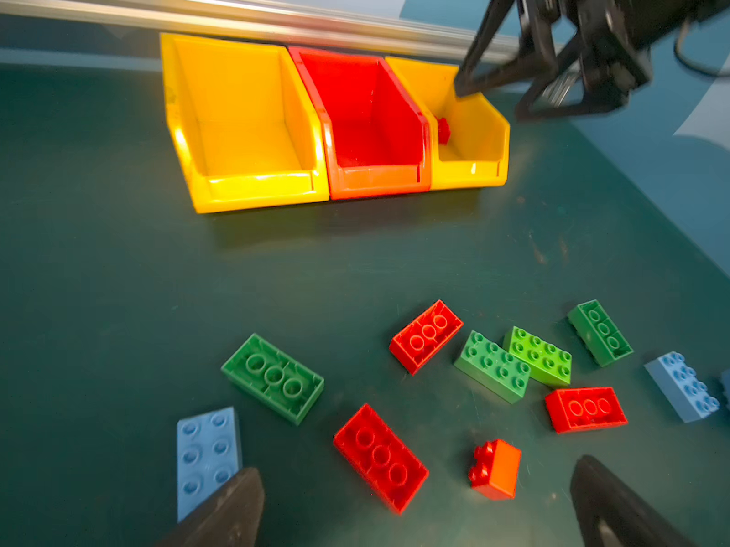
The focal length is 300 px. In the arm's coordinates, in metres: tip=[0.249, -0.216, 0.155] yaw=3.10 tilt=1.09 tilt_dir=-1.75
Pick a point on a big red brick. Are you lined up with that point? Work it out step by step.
Big red brick: pixel (381, 456)
Spot straight below the gripper: (349, 504)
Gap right in the picture ≈ 0.018 m
Gap up in the picture ≈ 0.026 m
Picture right, in the arm's axes = (cos(yaw), sin(yaw)) = (cos(3.10), sin(3.10)) = (-0.999, 0.042)
Picture up, in the arm's axes = (-sin(yaw), cos(yaw)) = (-0.042, -0.999)
Move = gap right * picture right + gap up * picture up = 0.018 * (-0.999, 0.042) + 0.026 * (-0.042, -0.999) = (-0.019, -0.025) m
Goal = tip + move = (0.249, -0.216) + (-0.019, -0.025) = (0.230, -0.241) m
Distance to move = sqrt((-0.019)^2 + (-0.025)^2) = 0.031 m
Lined up (within 0.02 m)? 0.031 >= 0.02, so no
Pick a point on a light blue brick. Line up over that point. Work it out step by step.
Light blue brick: pixel (208, 454)
Spot straight below the gripper: (349, 504)
Gap right in the picture ≈ -0.091 m
Gap up in the picture ≈ 0.023 m
Picture right, in the arm's axes = (cos(yaw), sin(yaw)) = (cos(3.10), sin(3.10)) = (-0.999, 0.042)
Picture up, in the arm's axes = (-sin(yaw), cos(yaw)) = (-0.042, -0.999)
Move = gap right * picture right + gap up * picture up = -0.091 * (-0.999, 0.042) + 0.023 * (-0.042, -0.999) = (0.090, -0.027) m
Goal = tip + move = (0.249, -0.216) + (0.090, -0.027) = (0.339, -0.243) m
Distance to move = sqrt(0.090^2 + (-0.027)^2) = 0.094 m
Already lined up (within 0.02 m)? 0.094 >= 0.02, so no
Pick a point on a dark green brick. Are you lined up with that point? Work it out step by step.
Dark green brick: pixel (493, 368)
Spot straight below the gripper: (349, 504)
Gap right in the picture ≈ 0.115 m
Gap up in the picture ≈ 0.096 m
Picture right, in the arm's axes = (cos(yaw), sin(yaw)) = (cos(3.10), sin(3.10)) = (-0.999, 0.042)
Picture up, in the arm's axes = (-sin(yaw), cos(yaw)) = (-0.042, -0.999)
Move = gap right * picture right + gap up * picture up = 0.115 * (-0.999, 0.042) + 0.096 * (-0.042, -0.999) = (-0.119, -0.091) m
Goal = tip + move = (0.249, -0.216) + (-0.119, -0.091) = (0.130, -0.307) m
Distance to move = sqrt((-0.119)^2 + (-0.091)^2) = 0.150 m
Lined up (within 0.02 m)? 0.150 >= 0.02, so no
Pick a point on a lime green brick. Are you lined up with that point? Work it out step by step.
Lime green brick: pixel (541, 354)
Spot straight below the gripper: (349, 504)
Gap right in the picture ≈ 0.169 m
Gap up in the picture ≈ 0.114 m
Picture right, in the arm's axes = (cos(yaw), sin(yaw)) = (cos(3.10), sin(3.10)) = (-0.999, 0.042)
Picture up, in the arm's axes = (-sin(yaw), cos(yaw)) = (-0.042, -0.999)
Move = gap right * picture right + gap up * picture up = 0.169 * (-0.999, 0.042) + 0.114 * (-0.042, -0.999) = (-0.174, -0.107) m
Goal = tip + move = (0.249, -0.216) + (-0.174, -0.107) = (0.075, -0.323) m
Distance to move = sqrt((-0.174)^2 + (-0.107)^2) = 0.204 m
Lined up (within 0.02 m)? 0.204 >= 0.02, so no
